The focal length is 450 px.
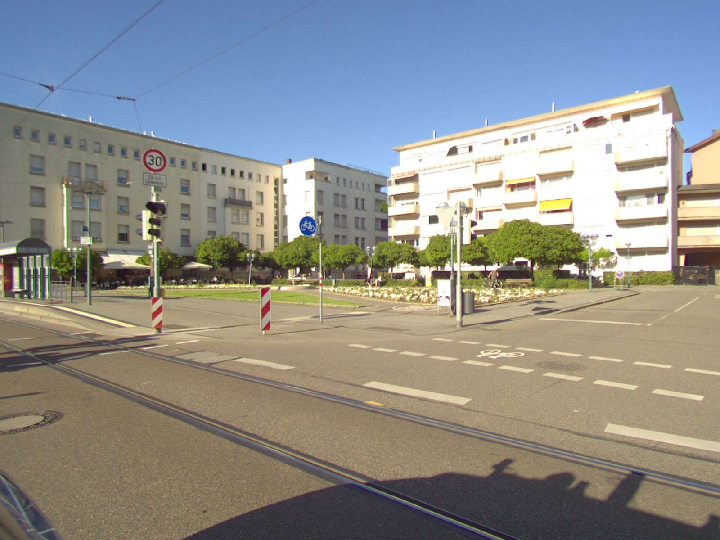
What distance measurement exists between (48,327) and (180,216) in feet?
162

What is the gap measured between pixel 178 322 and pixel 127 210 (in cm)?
4732

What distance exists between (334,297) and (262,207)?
45981 mm

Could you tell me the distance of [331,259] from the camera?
1901 inches

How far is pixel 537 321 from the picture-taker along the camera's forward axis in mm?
14476

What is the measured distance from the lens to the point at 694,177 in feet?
170

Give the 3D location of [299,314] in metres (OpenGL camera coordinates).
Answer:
(-2.34, -1.69, -17.61)

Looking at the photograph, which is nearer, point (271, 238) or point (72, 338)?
point (72, 338)

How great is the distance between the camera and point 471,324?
13973 mm

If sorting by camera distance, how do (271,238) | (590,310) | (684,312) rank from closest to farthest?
(684,312) → (590,310) → (271,238)

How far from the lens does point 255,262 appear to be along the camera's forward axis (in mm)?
58542

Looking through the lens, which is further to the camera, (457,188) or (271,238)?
(271,238)

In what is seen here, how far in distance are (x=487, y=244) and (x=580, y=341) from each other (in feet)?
119

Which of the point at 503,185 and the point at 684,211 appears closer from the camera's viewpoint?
the point at 684,211

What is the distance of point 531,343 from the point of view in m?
9.63

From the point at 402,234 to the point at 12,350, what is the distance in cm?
5258

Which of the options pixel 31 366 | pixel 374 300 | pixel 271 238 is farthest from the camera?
pixel 271 238

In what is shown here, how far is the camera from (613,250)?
45029mm

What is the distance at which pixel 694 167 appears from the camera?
170 feet

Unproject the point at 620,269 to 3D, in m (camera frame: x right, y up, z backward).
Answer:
(26.12, 0.01, -44.57)

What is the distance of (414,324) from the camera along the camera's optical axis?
45.2 ft

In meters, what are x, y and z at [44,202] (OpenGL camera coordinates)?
(-33.97, 7.10, -48.83)

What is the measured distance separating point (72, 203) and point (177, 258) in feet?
40.0
